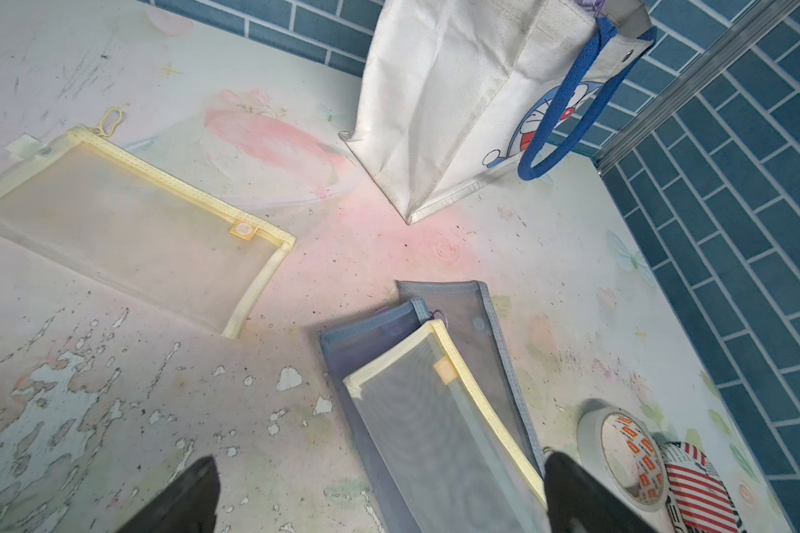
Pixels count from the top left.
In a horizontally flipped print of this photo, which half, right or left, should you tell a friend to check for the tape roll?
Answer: Left.
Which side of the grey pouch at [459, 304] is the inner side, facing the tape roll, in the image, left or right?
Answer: Right.
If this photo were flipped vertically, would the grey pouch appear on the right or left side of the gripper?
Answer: Right.
